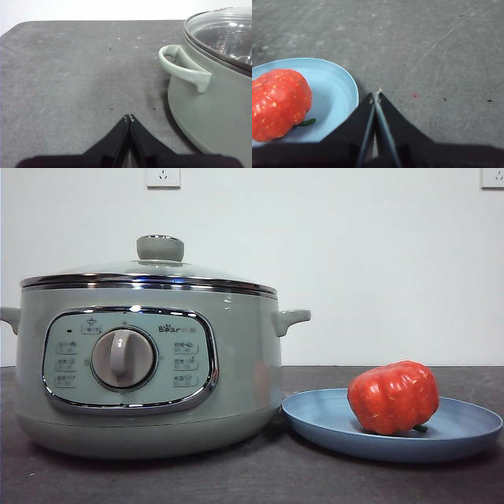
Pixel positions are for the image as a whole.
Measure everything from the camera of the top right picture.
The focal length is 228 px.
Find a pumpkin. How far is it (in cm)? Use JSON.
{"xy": [271, 103], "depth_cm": 22.3}
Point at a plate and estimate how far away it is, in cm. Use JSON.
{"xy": [333, 80], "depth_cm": 32.1}
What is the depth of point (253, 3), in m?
0.63
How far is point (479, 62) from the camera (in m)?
0.34
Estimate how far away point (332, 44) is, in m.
0.42
